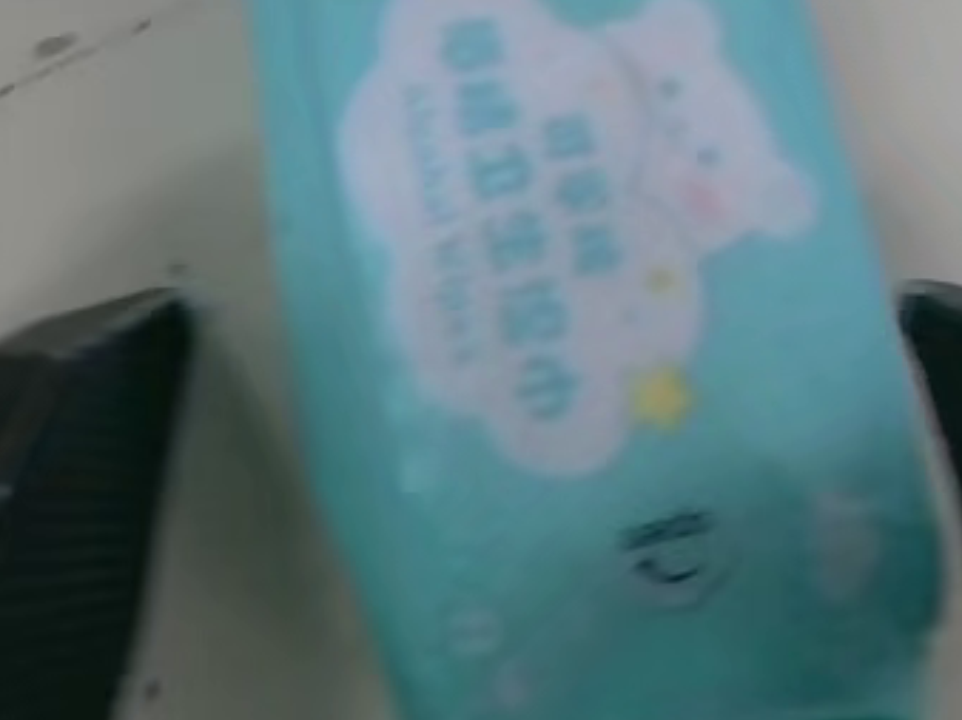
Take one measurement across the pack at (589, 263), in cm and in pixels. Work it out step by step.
Real size ~ 4.9 cm
Edge pixels: (295, 341), (860, 193)
Size in the image = sqrt((860 - 295)**2 + (341 - 193)**2) = 584 px
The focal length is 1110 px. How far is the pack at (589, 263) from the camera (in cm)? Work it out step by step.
Distance from the camera = focal length * real size / size in the image = 1110 * 4.9 / 584 = 9.3 cm
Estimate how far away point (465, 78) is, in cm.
9.0
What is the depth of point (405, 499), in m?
0.081
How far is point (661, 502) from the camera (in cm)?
8.4
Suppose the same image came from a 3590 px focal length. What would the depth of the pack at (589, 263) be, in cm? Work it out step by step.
Distance from the camera = focal length * real size / size in the image = 3590 * 4.9 / 584 = 30.1 cm
